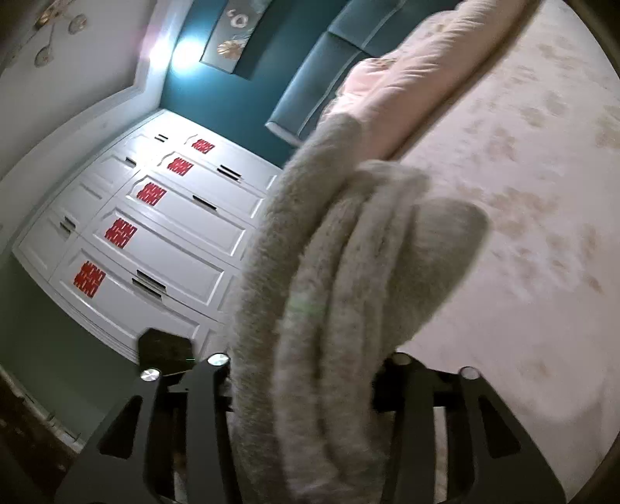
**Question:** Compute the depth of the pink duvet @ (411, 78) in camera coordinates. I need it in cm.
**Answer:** 54.8 cm

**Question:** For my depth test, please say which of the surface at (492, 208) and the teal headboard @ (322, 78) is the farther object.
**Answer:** The teal headboard @ (322, 78)

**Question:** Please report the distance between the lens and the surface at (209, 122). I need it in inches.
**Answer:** 76.1 in

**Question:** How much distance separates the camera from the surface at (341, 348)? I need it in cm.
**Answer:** 6.8 cm

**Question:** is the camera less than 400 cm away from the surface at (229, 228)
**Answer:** Yep

